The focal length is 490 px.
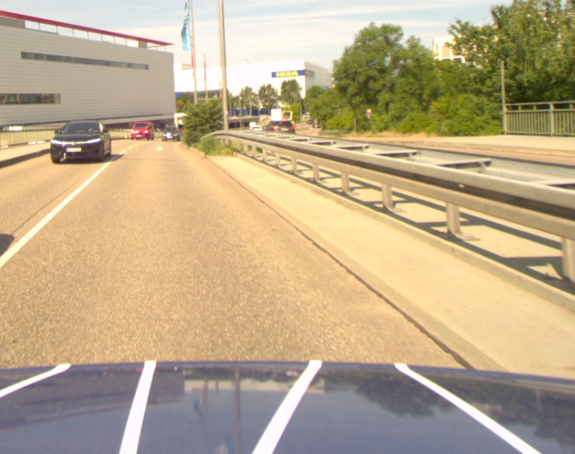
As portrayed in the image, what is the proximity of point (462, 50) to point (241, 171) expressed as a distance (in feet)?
57.2

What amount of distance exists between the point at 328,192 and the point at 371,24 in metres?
29.2

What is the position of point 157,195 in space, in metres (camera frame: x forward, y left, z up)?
(9.88, 2.69, 0.58)

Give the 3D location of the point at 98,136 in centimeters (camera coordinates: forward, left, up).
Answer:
(1634, 676, 305)

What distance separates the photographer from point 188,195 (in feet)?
32.5

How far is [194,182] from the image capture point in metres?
11.8

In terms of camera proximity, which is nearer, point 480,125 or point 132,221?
point 132,221

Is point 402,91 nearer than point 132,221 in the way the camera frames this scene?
No

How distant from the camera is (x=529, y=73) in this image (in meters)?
23.6

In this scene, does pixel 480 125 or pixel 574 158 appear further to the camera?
pixel 480 125

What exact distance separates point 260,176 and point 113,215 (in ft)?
15.0

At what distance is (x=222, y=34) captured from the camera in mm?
18001

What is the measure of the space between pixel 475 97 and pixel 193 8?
18.7 m

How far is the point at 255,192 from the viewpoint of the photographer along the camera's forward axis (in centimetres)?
955

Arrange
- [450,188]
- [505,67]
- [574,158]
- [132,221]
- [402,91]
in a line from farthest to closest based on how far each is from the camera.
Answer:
[402,91], [505,67], [574,158], [132,221], [450,188]

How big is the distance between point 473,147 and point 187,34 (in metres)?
22.4

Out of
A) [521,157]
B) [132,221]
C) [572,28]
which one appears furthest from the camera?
[572,28]

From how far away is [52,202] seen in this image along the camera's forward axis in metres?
9.08

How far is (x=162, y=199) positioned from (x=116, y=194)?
4.25 ft

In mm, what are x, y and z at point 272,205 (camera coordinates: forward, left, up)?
(8250, 327, 352)

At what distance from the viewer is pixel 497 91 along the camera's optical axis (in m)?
25.0

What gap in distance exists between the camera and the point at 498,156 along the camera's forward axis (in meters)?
16.6

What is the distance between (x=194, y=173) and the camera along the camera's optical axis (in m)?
13.6
